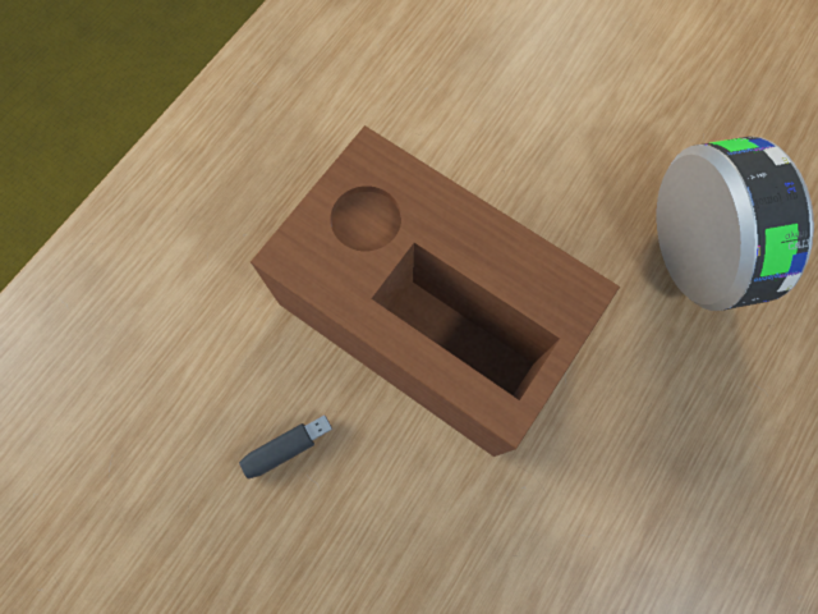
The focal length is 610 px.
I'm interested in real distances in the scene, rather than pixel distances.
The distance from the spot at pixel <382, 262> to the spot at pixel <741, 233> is 162 millimeters.
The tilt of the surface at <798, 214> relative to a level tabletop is 19 degrees.
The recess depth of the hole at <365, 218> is 6 millimeters.
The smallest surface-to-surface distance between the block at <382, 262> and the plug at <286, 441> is 34 millimeters.
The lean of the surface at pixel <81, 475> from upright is 90 degrees.
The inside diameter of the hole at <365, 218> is 33 millimeters.
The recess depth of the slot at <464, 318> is 57 millimeters.
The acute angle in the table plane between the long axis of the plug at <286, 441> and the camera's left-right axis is 30 degrees.
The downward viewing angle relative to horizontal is 73 degrees.
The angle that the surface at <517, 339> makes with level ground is 90 degrees.
